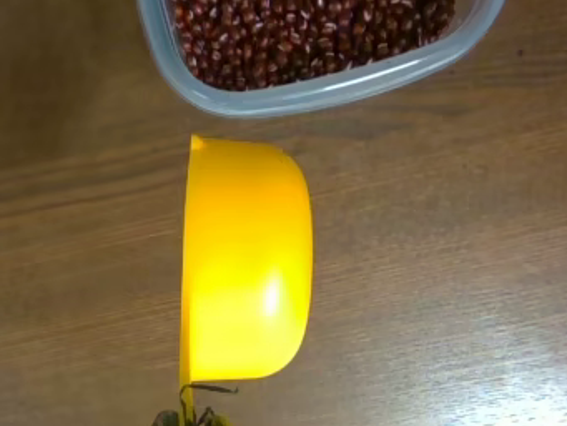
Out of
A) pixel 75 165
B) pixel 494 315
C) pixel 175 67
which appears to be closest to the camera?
pixel 175 67

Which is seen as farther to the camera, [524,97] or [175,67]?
[524,97]

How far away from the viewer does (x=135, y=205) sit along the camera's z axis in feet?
1.02

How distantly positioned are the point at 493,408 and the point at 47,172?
11.65 inches

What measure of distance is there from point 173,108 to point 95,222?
0.08 meters

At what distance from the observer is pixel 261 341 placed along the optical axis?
0.10 meters

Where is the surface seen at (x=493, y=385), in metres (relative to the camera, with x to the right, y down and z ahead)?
(0.120, 0.100, 0.330)

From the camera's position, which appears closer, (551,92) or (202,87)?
(202,87)

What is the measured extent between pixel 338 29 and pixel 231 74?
0.06 m

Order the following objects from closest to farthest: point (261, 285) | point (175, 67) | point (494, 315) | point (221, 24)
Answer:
point (261, 285), point (175, 67), point (221, 24), point (494, 315)

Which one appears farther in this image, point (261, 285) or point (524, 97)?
point (524, 97)

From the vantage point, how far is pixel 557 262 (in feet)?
1.10

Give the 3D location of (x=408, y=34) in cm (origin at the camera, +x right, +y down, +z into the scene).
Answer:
(5.9, -8.7, 28.2)

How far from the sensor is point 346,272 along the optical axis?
0.32m

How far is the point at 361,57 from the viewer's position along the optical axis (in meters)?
0.28

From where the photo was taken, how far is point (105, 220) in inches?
12.12

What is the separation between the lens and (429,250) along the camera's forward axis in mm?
327

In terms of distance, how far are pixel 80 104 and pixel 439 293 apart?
0.24 m

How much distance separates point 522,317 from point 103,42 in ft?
0.95

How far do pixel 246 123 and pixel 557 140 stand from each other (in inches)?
6.94

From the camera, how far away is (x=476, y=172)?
0.33m

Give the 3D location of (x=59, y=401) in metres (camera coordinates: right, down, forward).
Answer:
(-0.135, 0.114, 0.304)

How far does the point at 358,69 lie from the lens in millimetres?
255
